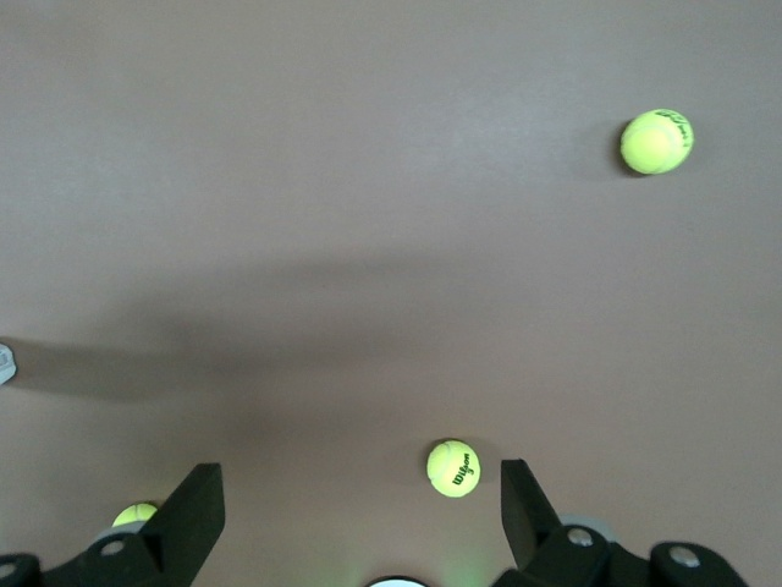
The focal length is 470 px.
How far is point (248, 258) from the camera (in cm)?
60.7
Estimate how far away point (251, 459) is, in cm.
67.2
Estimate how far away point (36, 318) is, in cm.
65.0
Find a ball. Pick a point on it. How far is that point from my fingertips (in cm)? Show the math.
Where the fingertips would meet: at (362, 467), depth ≈ 16.4 cm
Ball: at (657, 140), depth ≈ 48.4 cm
Forward = object depth - fingertip depth = 48.4 - 16.4 = 32.0 cm
Right of the fingertips ≈ 28.4 cm
Down from the fingertips ≈ -22.0 cm
Total distance = √(forward² + right² + down²) = √(32.0² + 28.4² + (-22.0)²) = 48.1 cm
